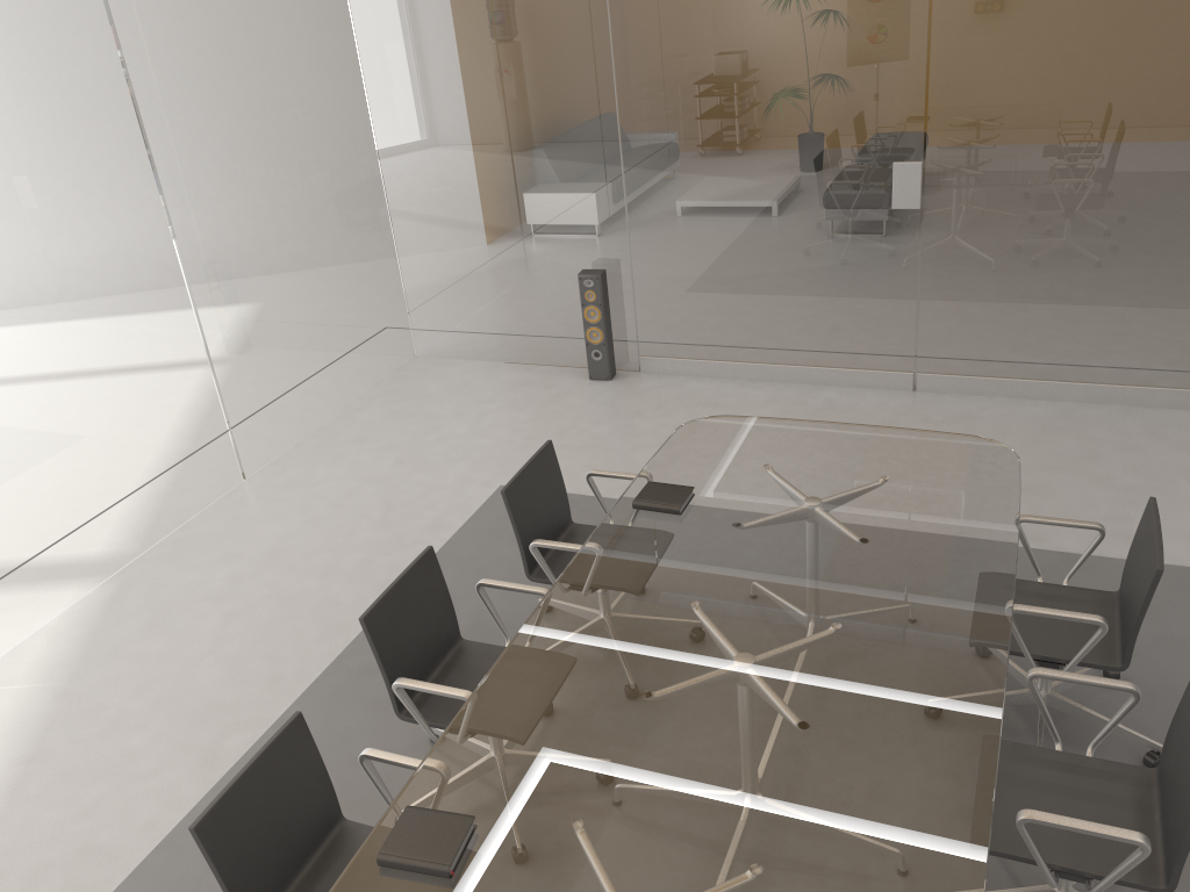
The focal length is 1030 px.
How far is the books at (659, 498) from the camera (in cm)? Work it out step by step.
Endpoints: (637, 494), (690, 501)
Actual size ≈ 19.4 cm
Size in pixels = √((690 − 637)² + (501 − 494)²) = 53 px
Depth = focal length × actual size ÷ size in pixels = 1030 × 19.4 ÷ 53 = 377.0 cm
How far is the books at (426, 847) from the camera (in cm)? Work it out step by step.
Endpoints: (382, 844), (468, 843)
Actual size ≈ 20.0 cm
Size in pixels = √((468 − 382)² + (844 − 843)²) = 86 px
Depth = focal length × actual size ÷ size in pixels = 1030 × 20.0 ÷ 86 = 239.5 cm
